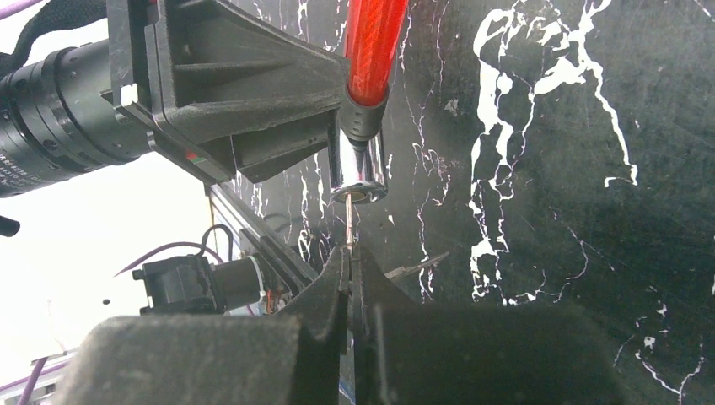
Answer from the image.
How much more distant from the viewpoint is the surface at (211, 203) than the surface at (641, 196)? Use a full sentence.
The depth gap between the surface at (641, 196) and the farther surface at (211, 203) is 63.2 cm.
Quick one: depth of the surface at (433, 232)? Use a full sentence.
From the lens, the surface at (433, 232) is about 21.0 cm away.
What's the distance to the surface at (118, 278) from the camera position? Use a full sentence.
Looking through the camera, the surface at (118, 278) is about 39.8 cm away.
